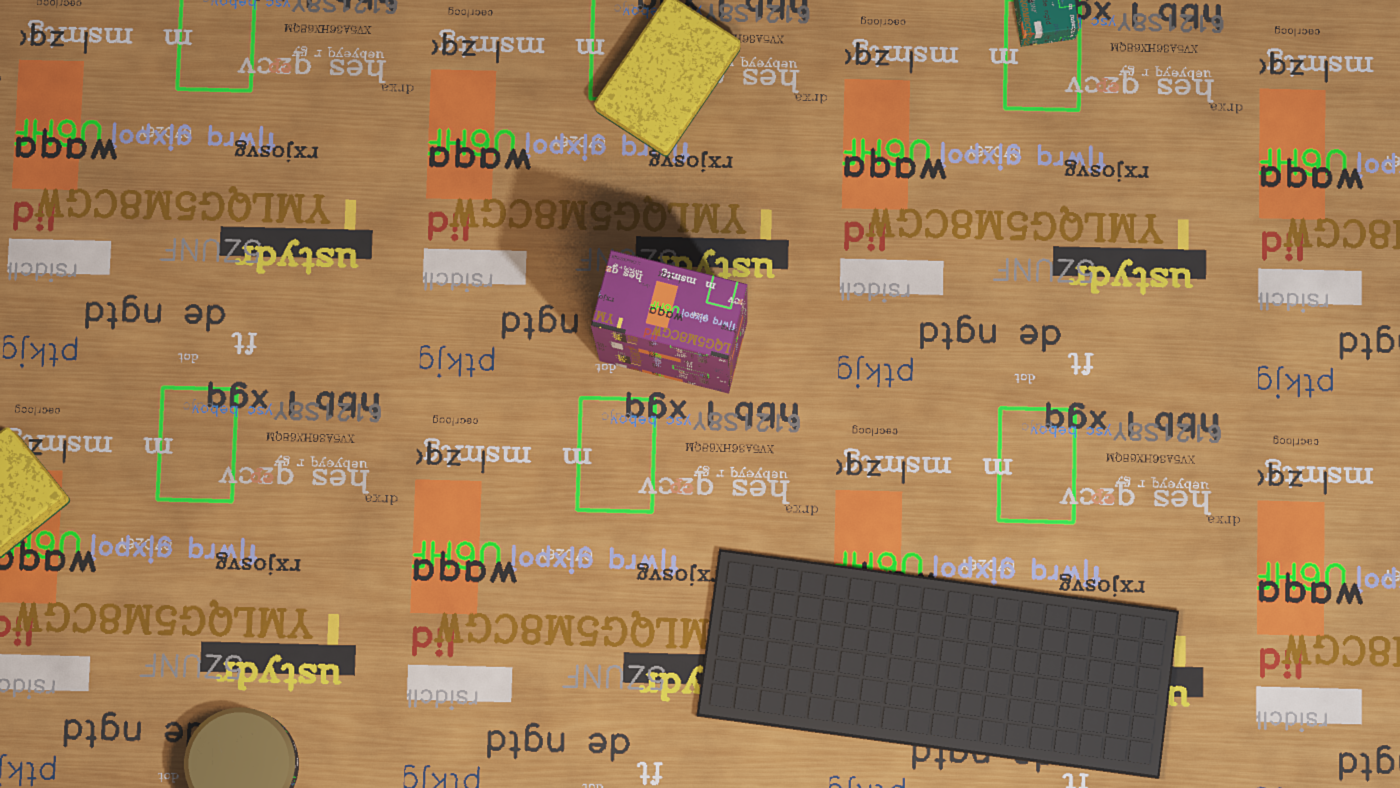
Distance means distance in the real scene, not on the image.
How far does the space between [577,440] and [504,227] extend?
179mm

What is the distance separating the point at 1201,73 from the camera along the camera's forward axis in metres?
2.99

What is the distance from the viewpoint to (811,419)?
2.95 metres

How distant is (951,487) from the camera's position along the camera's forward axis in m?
2.94

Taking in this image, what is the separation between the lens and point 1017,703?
290.2cm

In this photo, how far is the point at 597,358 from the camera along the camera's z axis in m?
2.96

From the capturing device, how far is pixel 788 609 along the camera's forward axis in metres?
2.92

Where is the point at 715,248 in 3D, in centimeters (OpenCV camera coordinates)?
(1.2, -11.4, 297.5)

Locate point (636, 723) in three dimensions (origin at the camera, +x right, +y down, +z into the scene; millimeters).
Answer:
(-49, 254, 2920)

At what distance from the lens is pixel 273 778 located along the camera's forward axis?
2.88 m

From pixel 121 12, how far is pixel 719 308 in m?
0.57

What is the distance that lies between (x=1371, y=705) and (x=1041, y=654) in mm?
258

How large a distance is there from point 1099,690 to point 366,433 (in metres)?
0.60

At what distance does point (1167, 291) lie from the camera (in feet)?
9.73
